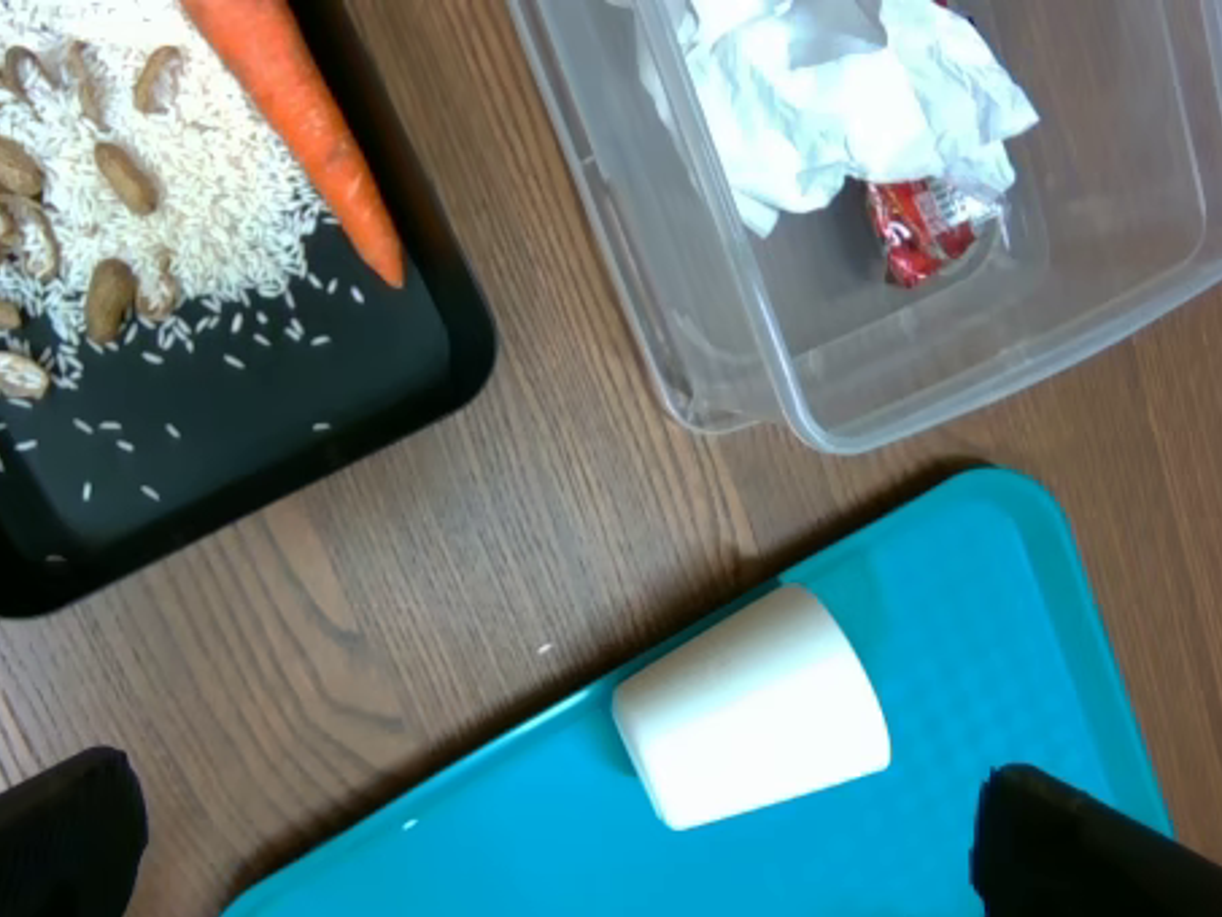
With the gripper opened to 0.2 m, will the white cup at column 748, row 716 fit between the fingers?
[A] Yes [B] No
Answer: A
